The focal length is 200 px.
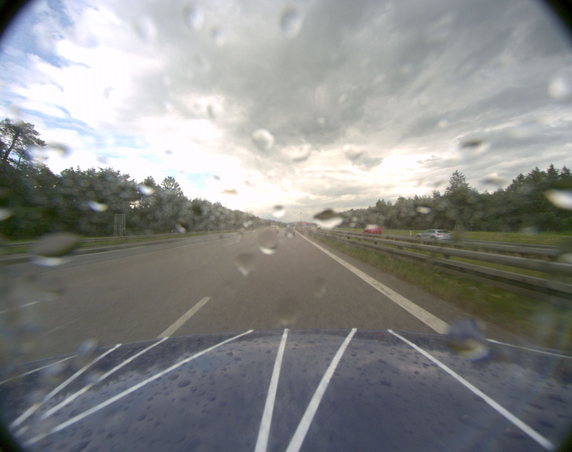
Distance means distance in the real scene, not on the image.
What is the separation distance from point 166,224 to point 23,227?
105ft

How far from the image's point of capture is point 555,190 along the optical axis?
1567 inches

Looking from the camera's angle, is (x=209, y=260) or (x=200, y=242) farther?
(x=200, y=242)

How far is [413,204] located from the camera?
78.8 meters

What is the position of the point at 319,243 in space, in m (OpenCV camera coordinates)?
(2.88, 1.39, 17.87)

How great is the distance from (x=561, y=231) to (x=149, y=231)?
86764mm

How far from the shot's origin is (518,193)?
4168cm

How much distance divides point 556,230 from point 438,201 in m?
25.3

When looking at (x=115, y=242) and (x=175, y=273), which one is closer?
(x=175, y=273)

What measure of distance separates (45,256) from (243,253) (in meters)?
13.3

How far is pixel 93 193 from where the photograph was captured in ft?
106

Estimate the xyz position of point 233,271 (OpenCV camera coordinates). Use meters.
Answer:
(-2.02, 1.64, 7.62)

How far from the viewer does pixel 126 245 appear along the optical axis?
21799mm

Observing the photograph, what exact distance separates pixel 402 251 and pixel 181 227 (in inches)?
2417

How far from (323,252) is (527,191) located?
5473cm

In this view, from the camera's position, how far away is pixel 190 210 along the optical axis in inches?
2514

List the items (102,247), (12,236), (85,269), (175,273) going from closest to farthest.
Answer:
1. (175,273)
2. (85,269)
3. (102,247)
4. (12,236)

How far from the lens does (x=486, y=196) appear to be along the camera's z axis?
63759 millimetres

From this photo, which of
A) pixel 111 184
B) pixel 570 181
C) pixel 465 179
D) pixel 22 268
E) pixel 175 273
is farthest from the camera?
pixel 465 179

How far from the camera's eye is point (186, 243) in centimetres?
2127

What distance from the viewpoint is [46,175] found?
36.5m

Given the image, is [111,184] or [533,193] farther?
[533,193]

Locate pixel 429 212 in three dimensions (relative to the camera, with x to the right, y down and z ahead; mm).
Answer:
(50217, -5508, 70761)
